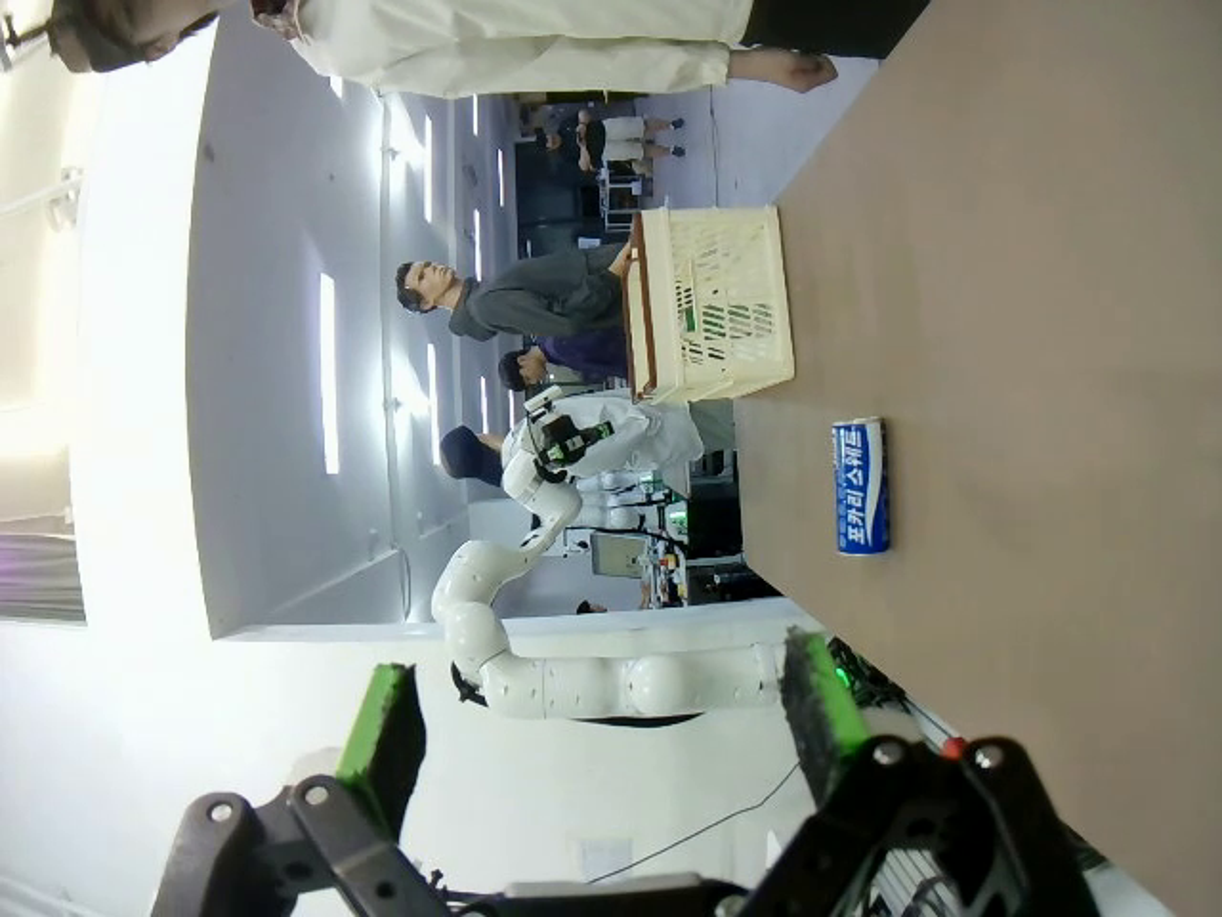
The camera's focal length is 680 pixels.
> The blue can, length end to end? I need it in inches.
5.2 in
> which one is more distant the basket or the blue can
the basket
